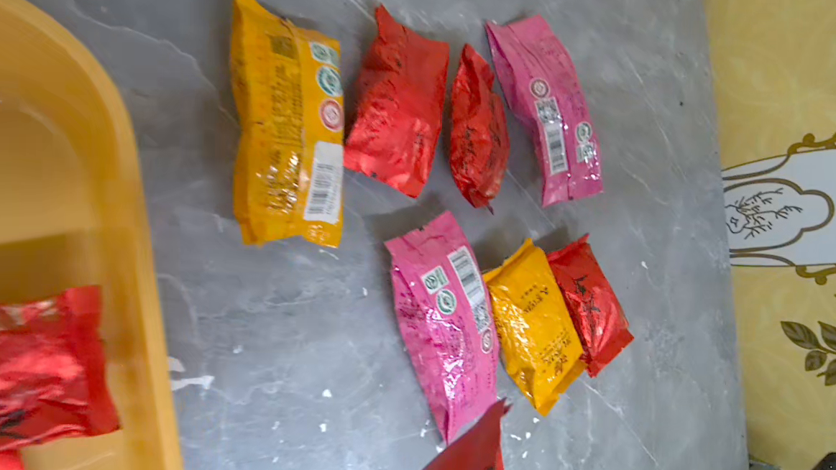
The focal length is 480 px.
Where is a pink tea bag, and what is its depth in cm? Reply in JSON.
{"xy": [536, 72], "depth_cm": 34.9}
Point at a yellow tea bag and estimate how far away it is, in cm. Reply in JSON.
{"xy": [287, 78], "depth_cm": 23.3}
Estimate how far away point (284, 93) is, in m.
0.232
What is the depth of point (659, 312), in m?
0.485
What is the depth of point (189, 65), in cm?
24.4
